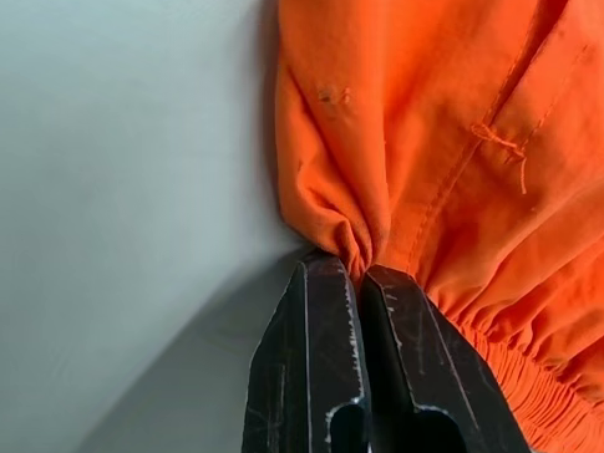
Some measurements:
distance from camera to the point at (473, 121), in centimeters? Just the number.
8.8
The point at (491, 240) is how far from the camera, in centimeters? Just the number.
9.4
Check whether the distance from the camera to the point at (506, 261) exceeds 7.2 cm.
Yep.
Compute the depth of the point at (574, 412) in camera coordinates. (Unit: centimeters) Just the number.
13.6
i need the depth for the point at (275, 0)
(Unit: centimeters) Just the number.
8.7
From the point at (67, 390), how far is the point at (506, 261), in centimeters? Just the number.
8.6
